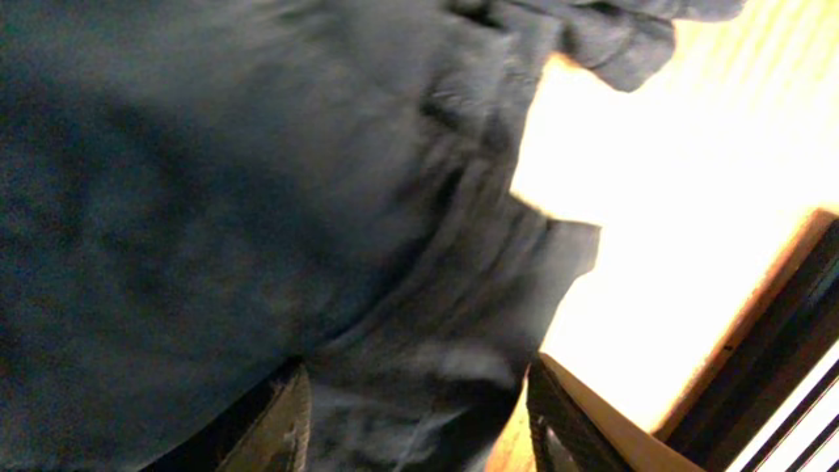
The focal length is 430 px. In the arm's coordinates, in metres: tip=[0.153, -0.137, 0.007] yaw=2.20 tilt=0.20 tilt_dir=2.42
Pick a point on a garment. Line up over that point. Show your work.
Garment: pixel (264, 218)
Spot straight below the gripper: (401, 341)
Error right in the image ≈ -0.031 m
Error up in the image ≈ 0.035 m
Image right, in the arm's axes = (cos(yaw), sin(yaw)) = (cos(2.20), sin(2.20)) = (-0.589, 0.808)
Image up, in the arm's axes = (-sin(yaw), cos(yaw)) = (-0.808, -0.589)
Move = error right · image right + error up · image up = -0.031 · (-0.589, 0.808) + 0.035 · (-0.808, -0.589) = (-0.010, -0.046) m
Goal = tip + move = (0.153, -0.137) + (-0.010, -0.046) = (0.143, -0.183) m
Length of the move = √((-0.010)² + (-0.046)²) = 0.047 m
Lined up before the move (within 0.02 m)? 0.047 ≥ 0.02, so no
